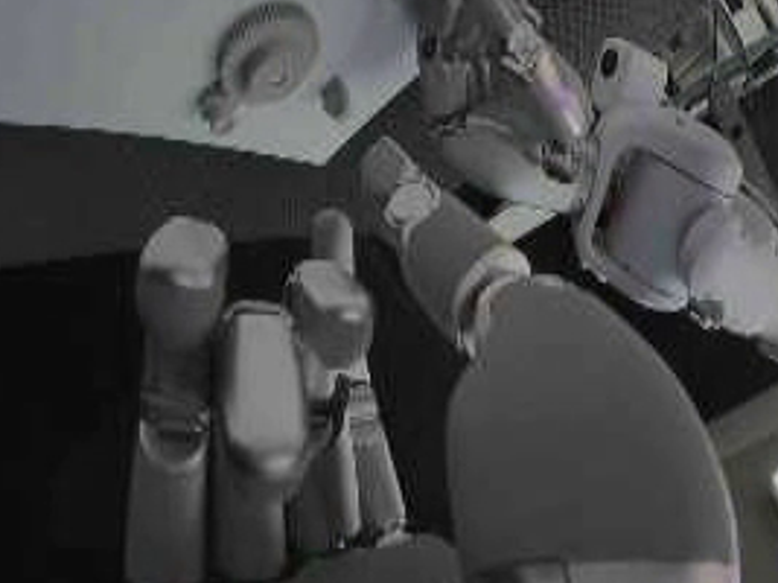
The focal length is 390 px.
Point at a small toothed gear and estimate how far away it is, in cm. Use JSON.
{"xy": [266, 53], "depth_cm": 18.4}
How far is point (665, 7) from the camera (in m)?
0.393
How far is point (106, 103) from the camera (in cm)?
16.1
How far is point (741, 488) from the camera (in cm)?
176.0
